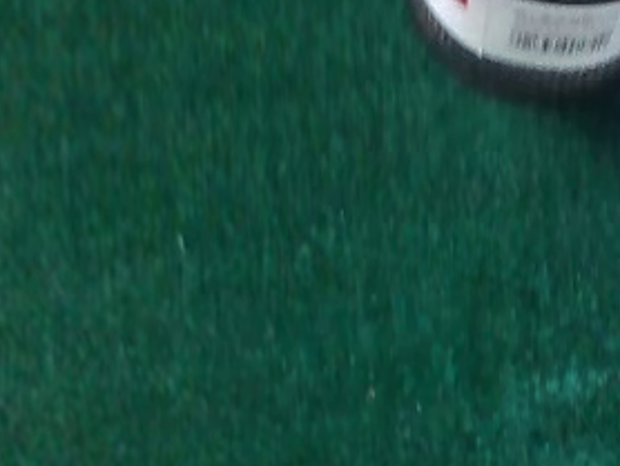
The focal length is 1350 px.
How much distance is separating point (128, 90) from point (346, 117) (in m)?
0.063

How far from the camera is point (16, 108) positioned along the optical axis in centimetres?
39.9

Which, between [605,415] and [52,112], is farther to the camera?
[52,112]

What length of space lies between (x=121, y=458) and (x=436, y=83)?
137 millimetres

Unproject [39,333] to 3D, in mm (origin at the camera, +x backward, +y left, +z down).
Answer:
(-385, 75, 28)

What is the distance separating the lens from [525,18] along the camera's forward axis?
32.0cm

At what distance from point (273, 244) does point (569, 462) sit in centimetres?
10.3

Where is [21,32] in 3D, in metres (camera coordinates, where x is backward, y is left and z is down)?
(-0.403, 0.082, -0.058)

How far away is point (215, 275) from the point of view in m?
0.384

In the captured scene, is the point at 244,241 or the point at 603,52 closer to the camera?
the point at 603,52

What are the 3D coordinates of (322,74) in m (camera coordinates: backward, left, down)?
(-0.393, -0.004, -0.046)

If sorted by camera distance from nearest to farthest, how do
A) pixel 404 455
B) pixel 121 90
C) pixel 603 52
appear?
1. pixel 603 52
2. pixel 404 455
3. pixel 121 90

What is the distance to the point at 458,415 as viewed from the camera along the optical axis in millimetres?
371

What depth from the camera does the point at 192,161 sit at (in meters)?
0.391

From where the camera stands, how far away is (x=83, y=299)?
0.386 meters

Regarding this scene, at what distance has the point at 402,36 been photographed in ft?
1.290

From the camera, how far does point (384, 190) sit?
38.5 centimetres

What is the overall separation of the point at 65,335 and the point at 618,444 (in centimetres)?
15.6

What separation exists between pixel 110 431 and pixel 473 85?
140 millimetres

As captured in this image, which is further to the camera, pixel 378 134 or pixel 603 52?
pixel 378 134

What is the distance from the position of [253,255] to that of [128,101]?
5.8cm

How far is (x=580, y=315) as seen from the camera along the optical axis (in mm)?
373

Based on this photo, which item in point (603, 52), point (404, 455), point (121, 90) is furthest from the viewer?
point (121, 90)
